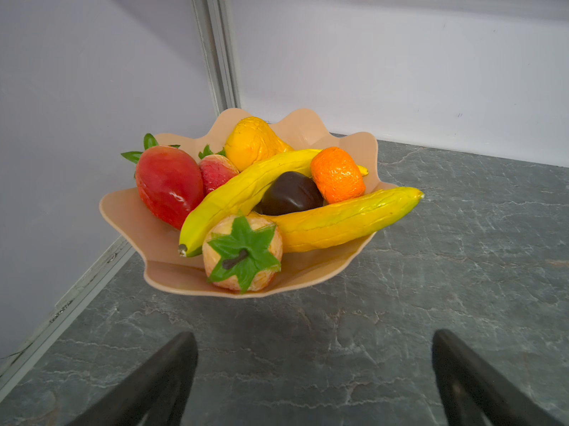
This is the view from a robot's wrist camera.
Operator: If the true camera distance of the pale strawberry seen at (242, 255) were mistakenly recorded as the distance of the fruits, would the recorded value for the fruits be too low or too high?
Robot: Too low.
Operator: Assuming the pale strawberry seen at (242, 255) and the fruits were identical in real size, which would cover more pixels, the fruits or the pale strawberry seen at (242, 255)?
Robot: The pale strawberry.
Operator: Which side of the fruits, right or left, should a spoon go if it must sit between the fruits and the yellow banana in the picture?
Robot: Right.
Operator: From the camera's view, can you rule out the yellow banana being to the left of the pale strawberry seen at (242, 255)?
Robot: Yes.
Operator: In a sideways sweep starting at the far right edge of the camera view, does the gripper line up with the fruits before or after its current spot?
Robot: After.
